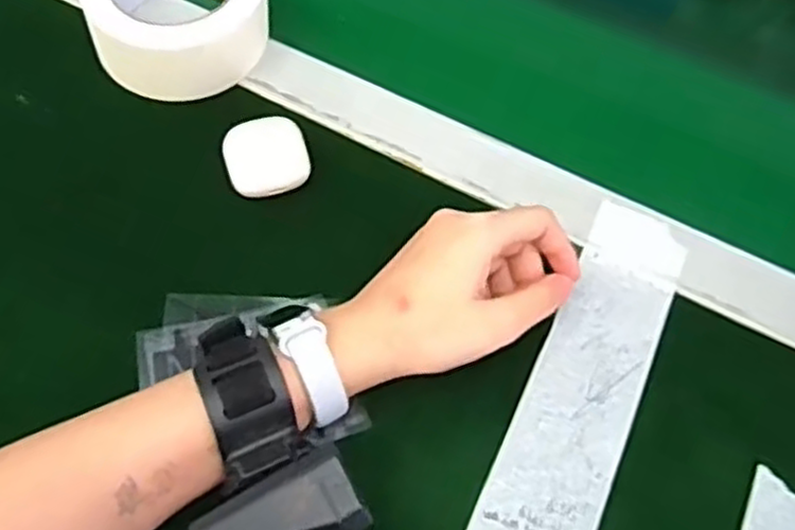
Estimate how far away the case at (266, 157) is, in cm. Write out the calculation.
Opposite edges: (225, 170), (307, 146)
Physical size ≈ 4.9 cm
Size in pixels = √((307 - 225)² + (170 - 146)²) = 85 px
Focal length ≈ 760 px
Depth = focal length · physical size / size in pixels = 760 · 4.9 / 85 = 43.8 cm
